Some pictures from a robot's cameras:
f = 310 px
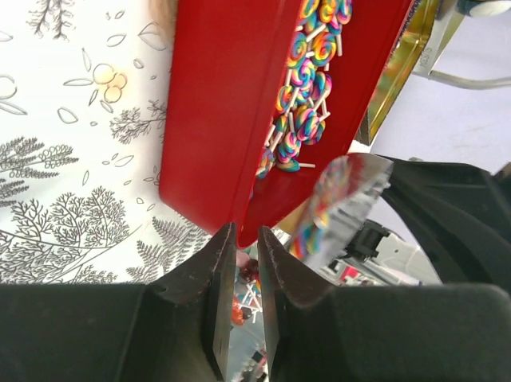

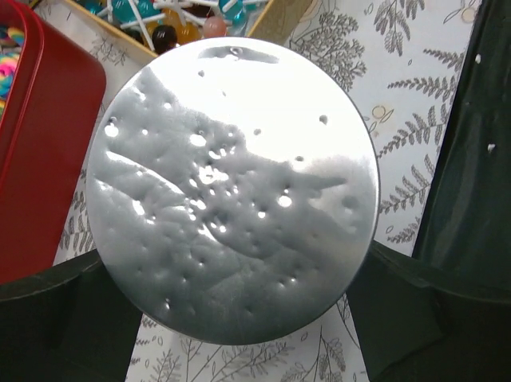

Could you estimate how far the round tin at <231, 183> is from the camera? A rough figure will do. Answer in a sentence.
It's roughly 0.09 m from the lens.
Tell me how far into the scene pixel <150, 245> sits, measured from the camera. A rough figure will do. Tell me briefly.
Looks like 0.09 m.
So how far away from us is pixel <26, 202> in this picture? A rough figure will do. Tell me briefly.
0.17 m.
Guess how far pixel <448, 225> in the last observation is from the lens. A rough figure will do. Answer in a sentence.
It's 0.18 m away.
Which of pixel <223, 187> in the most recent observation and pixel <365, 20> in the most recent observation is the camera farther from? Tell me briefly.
Looks like pixel <365, 20> in the most recent observation.
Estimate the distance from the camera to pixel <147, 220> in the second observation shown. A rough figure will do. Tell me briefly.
0.09 m or so.
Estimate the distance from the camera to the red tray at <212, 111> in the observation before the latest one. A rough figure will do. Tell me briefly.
Roughly 0.15 m.
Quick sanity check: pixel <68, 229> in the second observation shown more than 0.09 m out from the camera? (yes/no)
Yes
